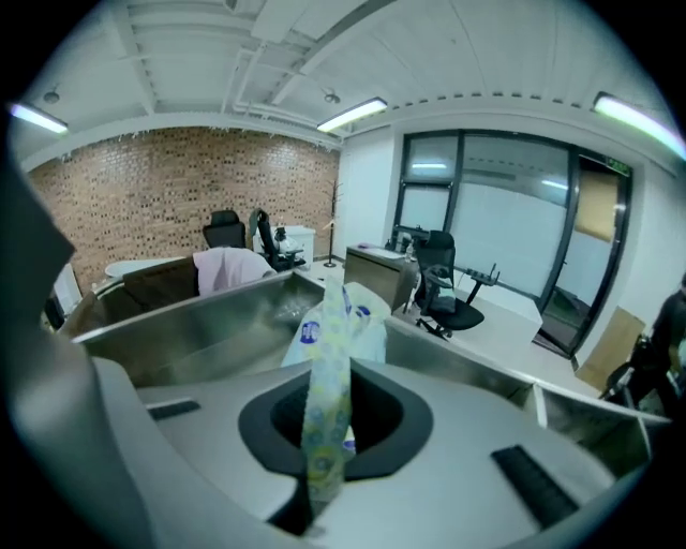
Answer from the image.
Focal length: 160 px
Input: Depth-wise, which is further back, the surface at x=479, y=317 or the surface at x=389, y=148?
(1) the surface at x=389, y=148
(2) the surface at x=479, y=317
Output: (1) the surface at x=389, y=148
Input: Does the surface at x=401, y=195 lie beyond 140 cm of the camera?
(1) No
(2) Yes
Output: (2) Yes
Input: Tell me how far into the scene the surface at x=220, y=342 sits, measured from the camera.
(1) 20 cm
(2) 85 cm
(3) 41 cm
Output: (1) 20 cm
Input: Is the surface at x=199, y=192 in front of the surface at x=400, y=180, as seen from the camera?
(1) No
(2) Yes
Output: (2) Yes
